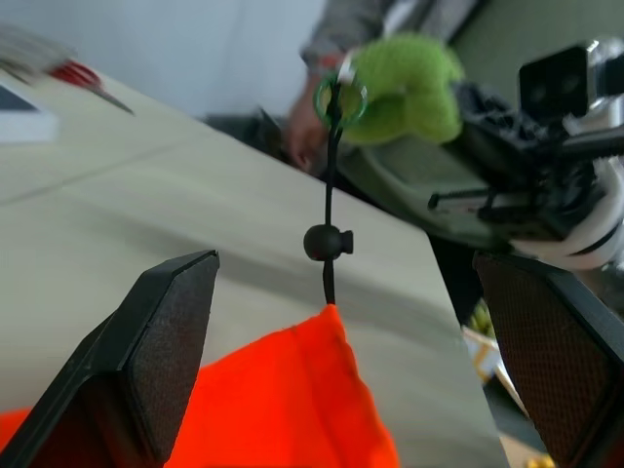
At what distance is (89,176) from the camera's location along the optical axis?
33.2cm

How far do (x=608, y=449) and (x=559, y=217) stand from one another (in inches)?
6.52

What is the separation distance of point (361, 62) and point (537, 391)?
0.141 m

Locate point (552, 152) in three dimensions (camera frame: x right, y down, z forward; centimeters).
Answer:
(11.7, -4.0, 18.3)

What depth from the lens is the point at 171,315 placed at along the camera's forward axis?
7.1 centimetres

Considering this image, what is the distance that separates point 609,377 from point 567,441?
0.053 feet

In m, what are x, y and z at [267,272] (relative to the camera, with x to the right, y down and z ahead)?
(-0.035, 0.032, 0.322)

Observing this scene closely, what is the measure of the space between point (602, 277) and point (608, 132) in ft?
0.369

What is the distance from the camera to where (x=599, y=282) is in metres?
0.252

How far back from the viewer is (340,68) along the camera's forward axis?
0.550 ft

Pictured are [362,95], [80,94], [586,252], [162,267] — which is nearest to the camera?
[162,267]

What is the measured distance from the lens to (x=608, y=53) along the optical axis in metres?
0.204

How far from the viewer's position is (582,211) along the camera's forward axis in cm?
19.4

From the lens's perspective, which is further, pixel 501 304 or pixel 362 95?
pixel 362 95

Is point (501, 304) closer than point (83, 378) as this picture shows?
No

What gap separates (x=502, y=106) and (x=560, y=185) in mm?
50

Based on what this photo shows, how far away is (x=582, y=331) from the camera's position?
6.3 centimetres

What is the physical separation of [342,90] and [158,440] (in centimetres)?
14.9

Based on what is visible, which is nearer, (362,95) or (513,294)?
(513,294)

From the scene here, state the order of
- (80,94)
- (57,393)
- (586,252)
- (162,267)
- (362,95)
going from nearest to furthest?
1. (57,393)
2. (162,267)
3. (362,95)
4. (586,252)
5. (80,94)

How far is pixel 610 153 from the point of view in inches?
7.01

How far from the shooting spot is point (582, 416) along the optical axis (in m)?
0.062

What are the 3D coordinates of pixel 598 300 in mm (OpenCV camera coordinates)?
(52, 12, 68)
